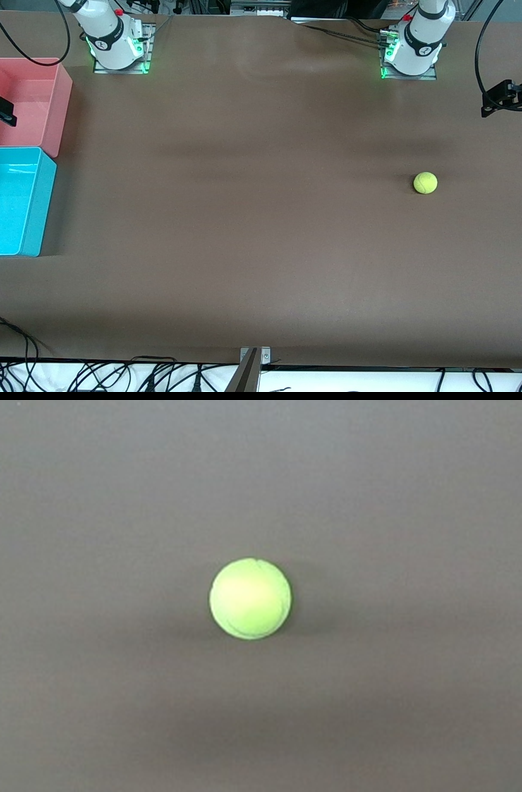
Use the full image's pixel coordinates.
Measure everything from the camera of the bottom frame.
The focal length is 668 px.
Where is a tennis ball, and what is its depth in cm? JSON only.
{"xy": [251, 596], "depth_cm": 52.4}
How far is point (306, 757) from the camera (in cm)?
61.5
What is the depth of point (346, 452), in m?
0.545
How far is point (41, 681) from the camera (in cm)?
59.7
